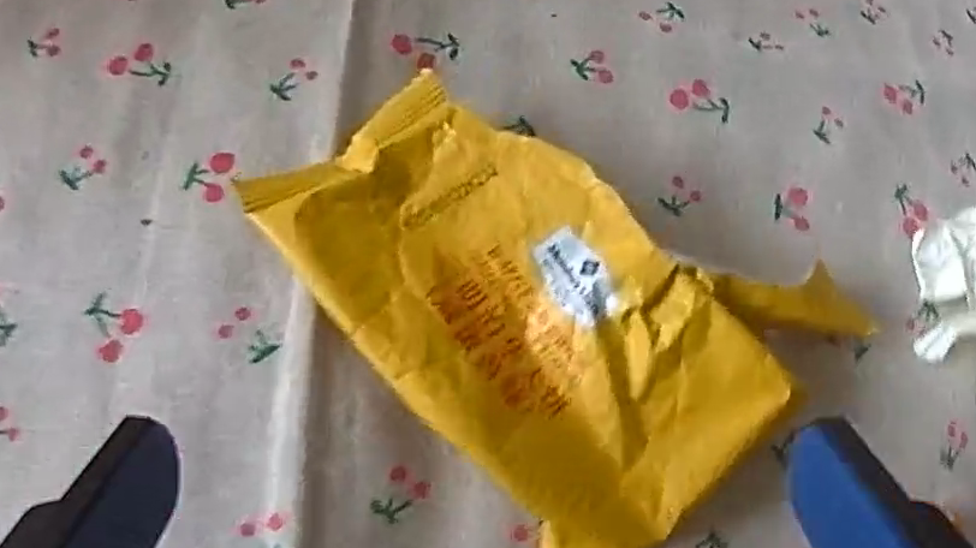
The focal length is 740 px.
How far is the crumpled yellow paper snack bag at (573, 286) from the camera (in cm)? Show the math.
Real span ≈ 11.7 cm
Edge pixels: (410, 81), (725, 477)
Apparent span = √((725 − 410)² + (477 − 81)²) = 506 px
Depth = focal length × real span / apparent span = 740 × 11.7 / 506 = 17.1 cm
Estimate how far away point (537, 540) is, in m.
0.156
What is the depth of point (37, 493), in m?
0.138
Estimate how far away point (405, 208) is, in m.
0.163
